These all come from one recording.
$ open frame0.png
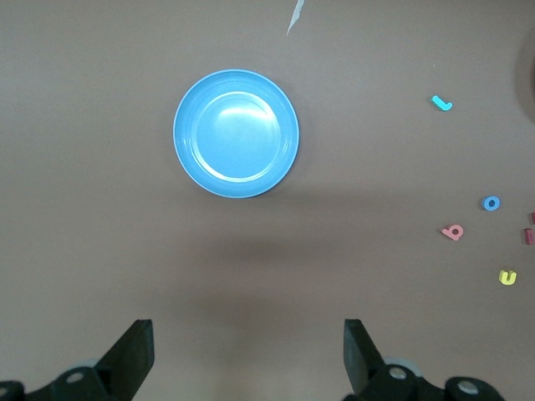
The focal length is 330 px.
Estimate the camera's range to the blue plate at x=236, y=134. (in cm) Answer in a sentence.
The depth is 52.3 cm.
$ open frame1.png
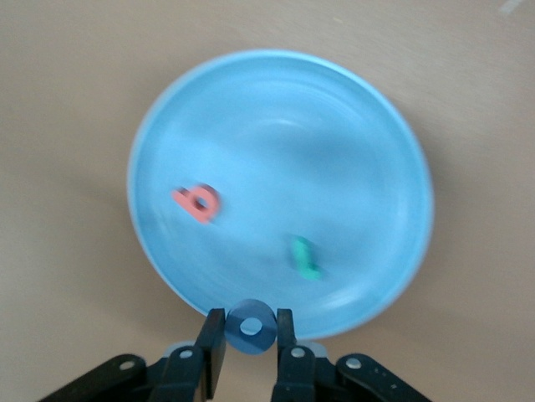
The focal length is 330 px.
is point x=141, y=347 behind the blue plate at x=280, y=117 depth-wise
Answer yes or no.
yes
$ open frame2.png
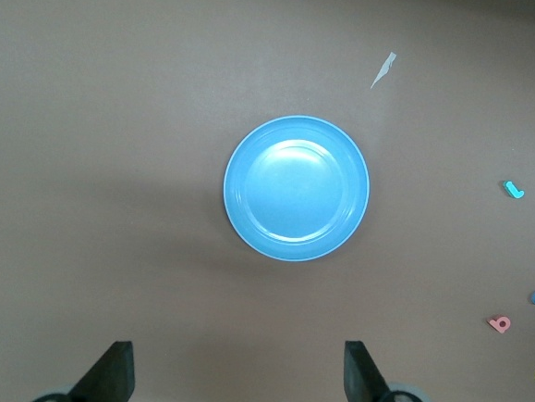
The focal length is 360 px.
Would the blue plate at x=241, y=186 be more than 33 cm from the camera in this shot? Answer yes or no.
yes
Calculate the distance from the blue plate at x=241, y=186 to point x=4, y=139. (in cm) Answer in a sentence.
That's roughly 31.9 cm.
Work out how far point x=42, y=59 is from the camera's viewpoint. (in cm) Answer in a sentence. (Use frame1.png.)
I'd estimate 23.1 cm.
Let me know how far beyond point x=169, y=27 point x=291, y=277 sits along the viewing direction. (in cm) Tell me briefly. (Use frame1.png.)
Around 3.8 cm deeper.
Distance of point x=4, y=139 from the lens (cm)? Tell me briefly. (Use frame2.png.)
46.7 cm from the camera.
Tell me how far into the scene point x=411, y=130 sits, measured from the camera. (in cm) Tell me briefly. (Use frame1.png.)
20.2 cm.
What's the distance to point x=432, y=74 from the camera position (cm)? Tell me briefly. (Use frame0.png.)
About 49.5 cm.
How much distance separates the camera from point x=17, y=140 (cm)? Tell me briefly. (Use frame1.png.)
Roughly 25.7 cm.
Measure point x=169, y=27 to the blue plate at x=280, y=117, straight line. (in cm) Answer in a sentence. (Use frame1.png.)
I get 9.3 cm.
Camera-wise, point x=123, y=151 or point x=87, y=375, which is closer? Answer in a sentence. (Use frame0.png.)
It's point x=87, y=375.
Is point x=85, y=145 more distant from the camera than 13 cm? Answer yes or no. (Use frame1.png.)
yes
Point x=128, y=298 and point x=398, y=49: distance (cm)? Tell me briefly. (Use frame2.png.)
Roughly 51.2 cm.
